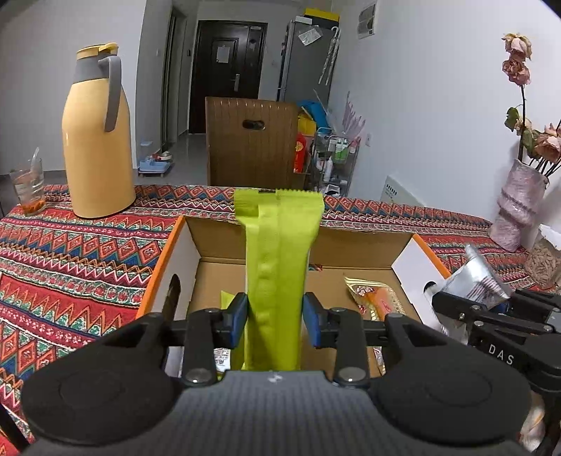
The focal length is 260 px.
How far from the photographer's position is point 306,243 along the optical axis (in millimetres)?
148

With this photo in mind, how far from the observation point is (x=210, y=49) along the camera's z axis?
139.90 inches

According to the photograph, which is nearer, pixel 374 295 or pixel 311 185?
pixel 374 295

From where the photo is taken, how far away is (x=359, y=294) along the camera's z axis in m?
0.291

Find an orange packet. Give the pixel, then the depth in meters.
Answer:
(378, 298), 0.287 meters

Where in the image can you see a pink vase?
(515,213)

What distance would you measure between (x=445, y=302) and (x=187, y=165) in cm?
305.2

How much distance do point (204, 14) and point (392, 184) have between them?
13.993 feet

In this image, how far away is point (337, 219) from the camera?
50.8 centimetres

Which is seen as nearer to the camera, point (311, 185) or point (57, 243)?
point (57, 243)

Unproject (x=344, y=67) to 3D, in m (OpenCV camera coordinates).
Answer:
(0.671, -1.658, 2.163)

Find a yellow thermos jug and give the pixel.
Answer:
(97, 147)

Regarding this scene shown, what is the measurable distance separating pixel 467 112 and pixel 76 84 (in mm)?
1255

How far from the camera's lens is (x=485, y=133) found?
0.705 meters

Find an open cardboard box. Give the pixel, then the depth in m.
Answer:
[217,241], 0.333 m

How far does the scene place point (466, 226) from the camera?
1.928 ft

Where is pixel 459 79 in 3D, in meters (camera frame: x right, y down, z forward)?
(0.803, -0.680, 0.787)

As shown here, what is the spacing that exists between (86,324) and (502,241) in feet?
2.891

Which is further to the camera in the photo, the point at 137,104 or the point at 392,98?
the point at 137,104

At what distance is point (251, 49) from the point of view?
143.32 inches

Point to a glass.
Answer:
[30,189]

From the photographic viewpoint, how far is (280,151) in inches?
42.14

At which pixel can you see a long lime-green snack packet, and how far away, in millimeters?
[281, 245], 146 millimeters
